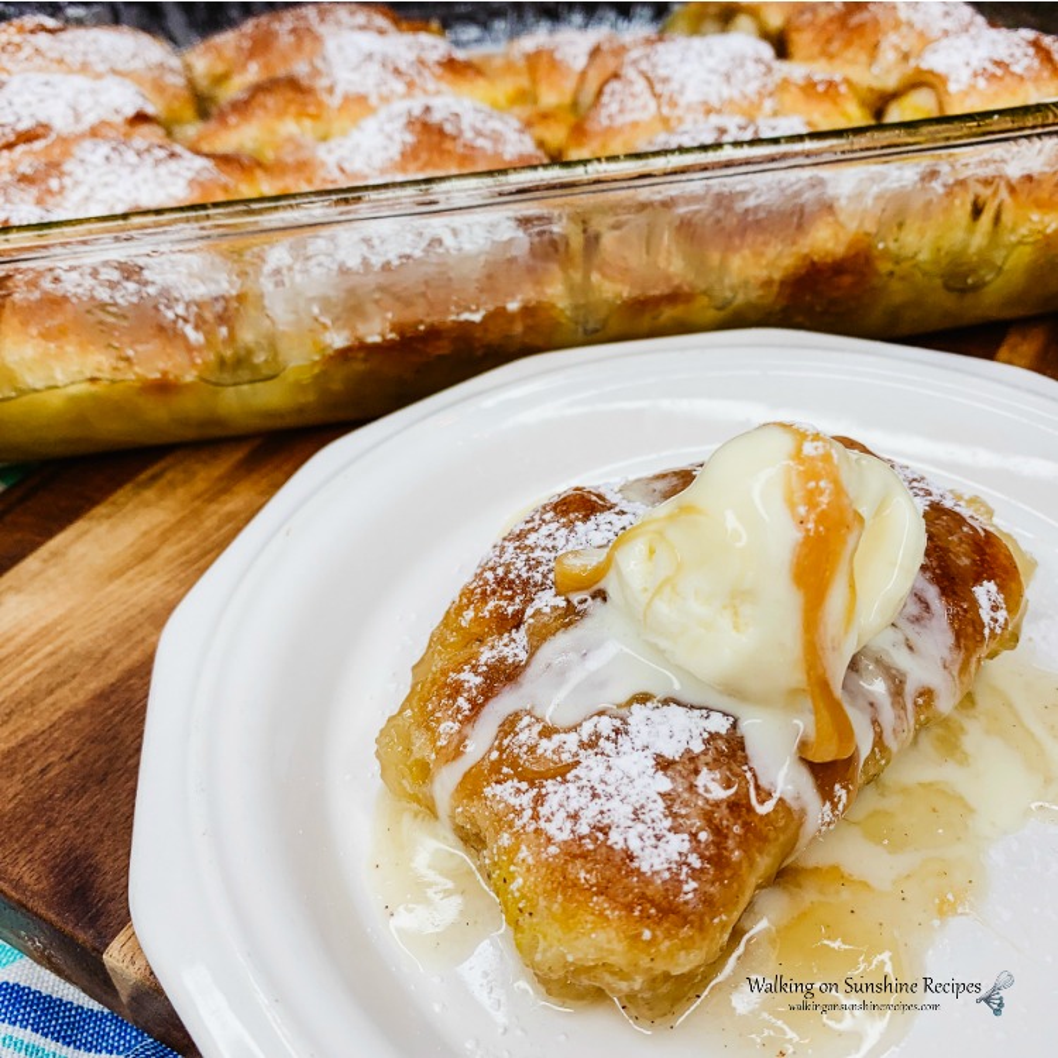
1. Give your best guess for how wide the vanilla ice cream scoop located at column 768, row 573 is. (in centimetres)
5.7
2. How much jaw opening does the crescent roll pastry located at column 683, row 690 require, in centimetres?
7.5
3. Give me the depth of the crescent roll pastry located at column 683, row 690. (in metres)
0.283
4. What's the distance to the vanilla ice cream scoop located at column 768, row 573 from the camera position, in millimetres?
267
